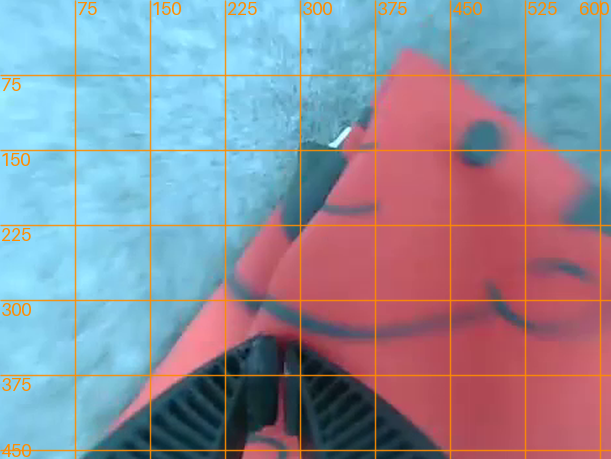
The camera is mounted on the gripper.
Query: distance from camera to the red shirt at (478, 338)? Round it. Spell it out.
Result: sixteen centimetres
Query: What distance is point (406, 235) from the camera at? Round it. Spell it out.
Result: sixteen centimetres
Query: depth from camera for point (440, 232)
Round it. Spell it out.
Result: sixteen centimetres
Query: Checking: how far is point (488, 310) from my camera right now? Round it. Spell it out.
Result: sixteen centimetres
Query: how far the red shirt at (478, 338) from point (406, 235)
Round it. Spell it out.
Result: three centimetres
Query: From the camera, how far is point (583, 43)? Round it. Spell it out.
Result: eighteen centimetres
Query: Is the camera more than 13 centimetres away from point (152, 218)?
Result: yes
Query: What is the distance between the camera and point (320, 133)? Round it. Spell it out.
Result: eighteen centimetres
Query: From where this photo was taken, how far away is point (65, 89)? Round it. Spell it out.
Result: eighteen centimetres
